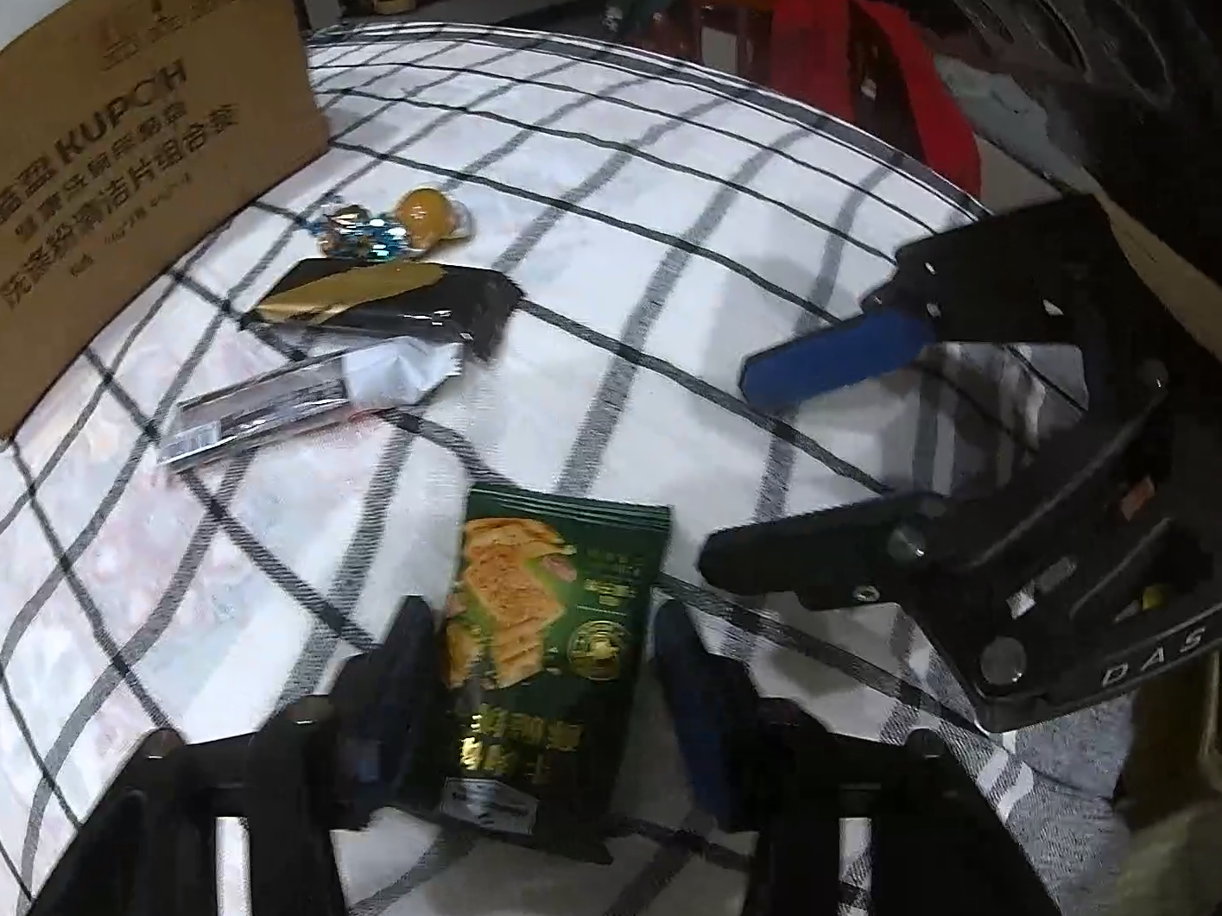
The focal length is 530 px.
the green cracker packet at column 522, row 741 aperture needed: 4.3 cm
depth at the green cracker packet at column 522, row 741: 10.2 cm
